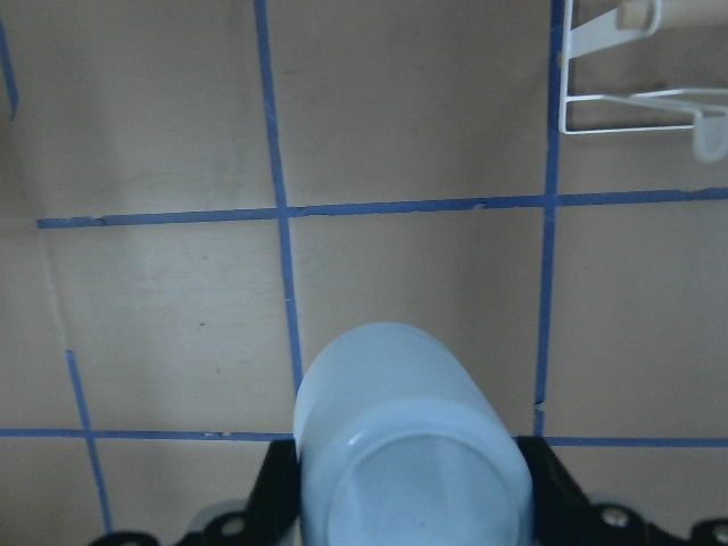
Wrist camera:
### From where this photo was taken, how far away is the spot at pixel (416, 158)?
461 millimeters

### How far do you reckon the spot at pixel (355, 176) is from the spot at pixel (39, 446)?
487 millimeters

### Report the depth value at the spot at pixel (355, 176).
472 millimeters

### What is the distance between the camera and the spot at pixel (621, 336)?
486 millimeters

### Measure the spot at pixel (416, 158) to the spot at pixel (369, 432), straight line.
364 millimeters

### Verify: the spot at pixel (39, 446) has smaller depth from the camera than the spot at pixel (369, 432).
no

